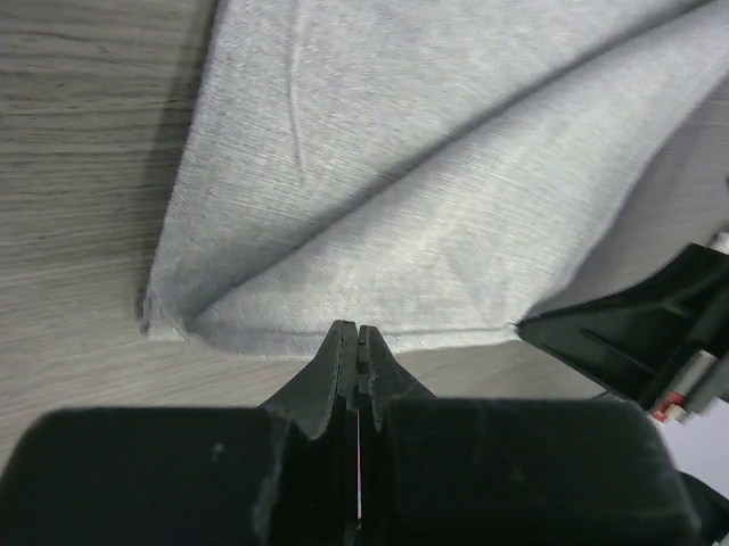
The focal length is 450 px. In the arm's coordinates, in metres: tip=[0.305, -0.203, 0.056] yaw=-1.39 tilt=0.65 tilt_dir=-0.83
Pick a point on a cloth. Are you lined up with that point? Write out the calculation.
Cloth: at (411, 167)
Where the gripper would land if it went straight down: (302, 277)
Error right in the picture ≈ 0.055 m
Error up in the picture ≈ 0.035 m
Picture right, in the arm's axes = (cos(yaw), sin(yaw)) = (cos(-1.39), sin(-1.39)) = (0.180, -0.984)
Picture up, in the arm's axes = (-sin(yaw), cos(yaw)) = (0.984, 0.180)
Move = error right × picture right + error up × picture up = 0.055 × (0.180, -0.984) + 0.035 × (0.984, 0.180) = (0.044, -0.048) m
Goal = tip + move = (0.305, -0.203) + (0.044, -0.048) = (0.349, -0.251) m
Length of the move = √(0.044² + (-0.048)²) = 0.065 m
Lined up (within 0.02 m)? 0.065 ≥ 0.02, so no
